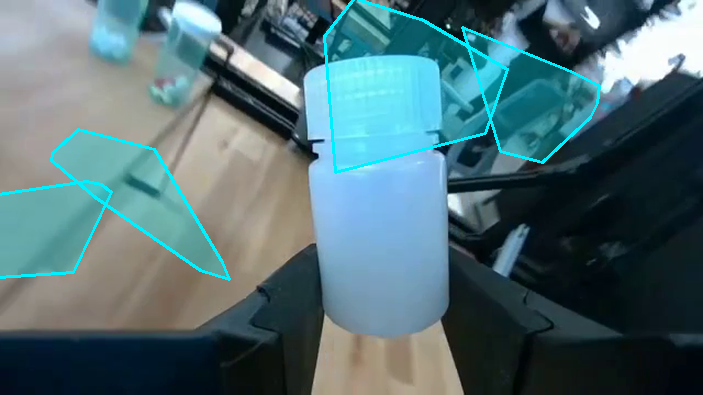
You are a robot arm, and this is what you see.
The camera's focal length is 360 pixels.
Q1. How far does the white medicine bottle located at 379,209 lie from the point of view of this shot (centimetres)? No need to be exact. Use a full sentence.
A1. Seen from the camera, the white medicine bottle located at 379,209 lies at a depth of 8 centimetres.

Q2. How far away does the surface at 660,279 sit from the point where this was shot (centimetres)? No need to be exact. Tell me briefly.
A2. The scene depth at the surface at 660,279 is 62 centimetres.

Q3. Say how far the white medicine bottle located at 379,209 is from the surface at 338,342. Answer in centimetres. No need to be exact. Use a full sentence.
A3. Between the white medicine bottle located at 379,209 and the surface at 338,342, the distance is 33 centimetres.

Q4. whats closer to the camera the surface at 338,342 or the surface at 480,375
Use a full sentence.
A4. Between the surface at 338,342 and the surface at 480,375, the one that comes first in depth is the surface at 480,375.

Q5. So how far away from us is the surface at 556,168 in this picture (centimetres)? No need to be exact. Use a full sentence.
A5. From the viewpoint of this photo, the surface at 556,168 is 57 centimetres away.

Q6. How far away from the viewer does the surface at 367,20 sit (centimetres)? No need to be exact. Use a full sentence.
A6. The surface at 367,20 lies at roughly 153 centimetres from the camera.

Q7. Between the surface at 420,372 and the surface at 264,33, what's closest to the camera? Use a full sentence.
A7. Of the surface at 420,372 and the surface at 264,33, the lower depth value goes to the surface at 420,372.

